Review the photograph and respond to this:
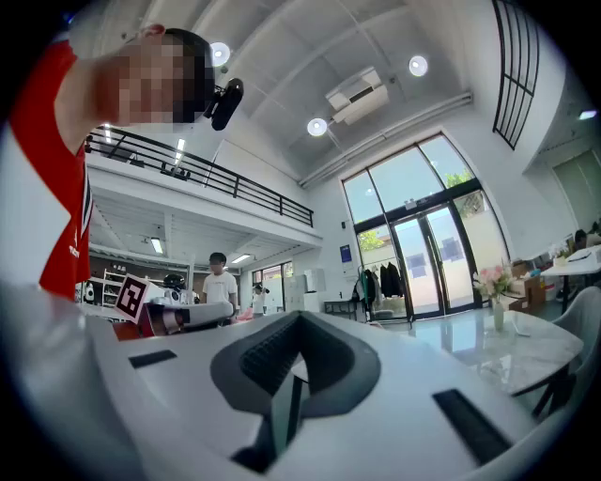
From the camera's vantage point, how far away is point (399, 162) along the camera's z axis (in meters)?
3.31

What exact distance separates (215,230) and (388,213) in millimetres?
4286

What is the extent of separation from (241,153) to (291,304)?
15.689 ft

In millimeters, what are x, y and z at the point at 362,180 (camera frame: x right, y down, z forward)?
(1897, -1808, 4005)

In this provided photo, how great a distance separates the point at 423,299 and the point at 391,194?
2724 mm

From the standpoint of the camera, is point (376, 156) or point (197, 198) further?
point (376, 156)

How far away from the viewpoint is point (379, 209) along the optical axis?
138.01 inches

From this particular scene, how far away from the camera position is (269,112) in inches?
130.61

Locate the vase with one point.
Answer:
(499, 316)

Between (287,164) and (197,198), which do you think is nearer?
(197,198)

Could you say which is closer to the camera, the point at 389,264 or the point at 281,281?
the point at 389,264

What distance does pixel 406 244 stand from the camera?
2953mm

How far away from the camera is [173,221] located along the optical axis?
2.37 metres

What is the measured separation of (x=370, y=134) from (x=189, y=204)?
4.91 m

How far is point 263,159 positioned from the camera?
13.328 feet

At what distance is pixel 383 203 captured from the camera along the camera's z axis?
3464 mm

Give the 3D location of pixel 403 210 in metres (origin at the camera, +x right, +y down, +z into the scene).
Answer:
(2.540, -0.709, 3.065)

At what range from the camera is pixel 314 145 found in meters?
4.37
